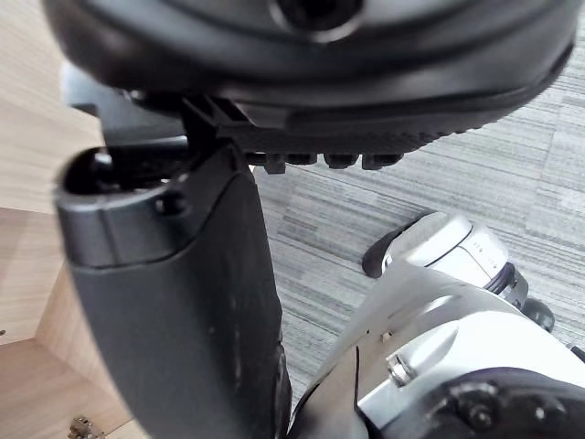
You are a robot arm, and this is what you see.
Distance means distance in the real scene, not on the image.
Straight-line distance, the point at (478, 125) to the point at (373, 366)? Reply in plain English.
About 7.9 centimetres apart.
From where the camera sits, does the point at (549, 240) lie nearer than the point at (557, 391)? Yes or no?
No
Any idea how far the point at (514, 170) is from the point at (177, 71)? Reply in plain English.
Straight line: 69.5 centimetres.
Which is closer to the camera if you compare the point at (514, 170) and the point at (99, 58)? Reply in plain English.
The point at (99, 58) is nearer the lens.
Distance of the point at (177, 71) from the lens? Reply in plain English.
The camera is 4.3 centimetres from the point at (177, 71).
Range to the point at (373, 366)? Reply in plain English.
Its depth is about 9.4 centimetres.
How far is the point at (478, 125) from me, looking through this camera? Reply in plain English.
5.9 centimetres, roughly.
